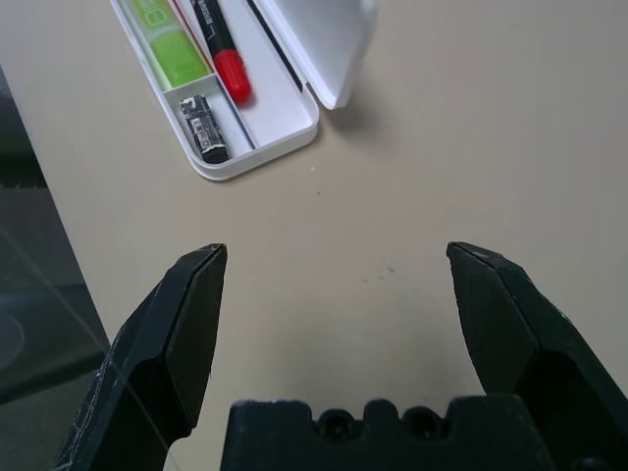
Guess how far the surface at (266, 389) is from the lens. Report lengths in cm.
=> 20.9cm
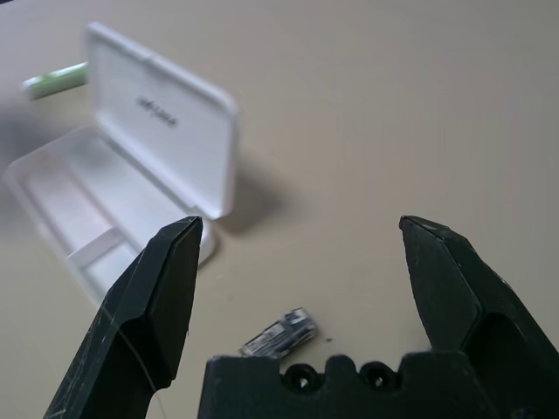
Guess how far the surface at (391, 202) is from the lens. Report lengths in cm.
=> 25.5cm
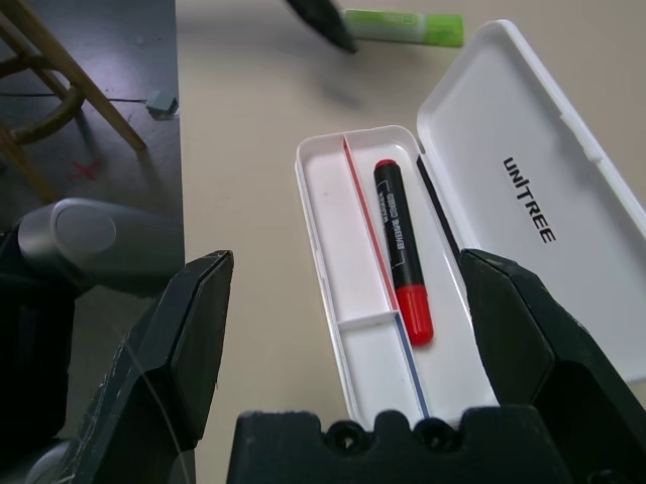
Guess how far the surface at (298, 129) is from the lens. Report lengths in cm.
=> 30.5cm
